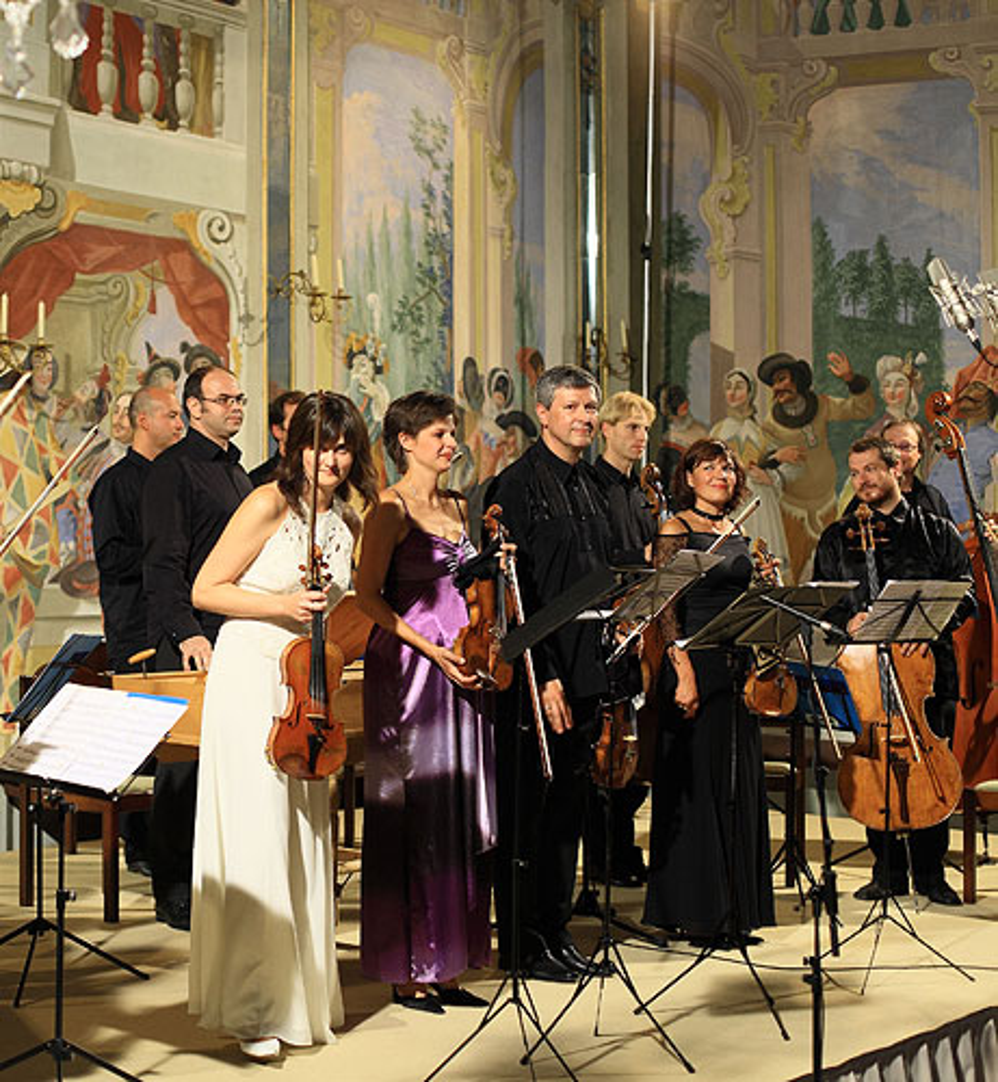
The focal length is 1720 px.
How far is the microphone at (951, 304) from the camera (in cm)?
642.6
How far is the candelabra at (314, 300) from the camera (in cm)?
852.3
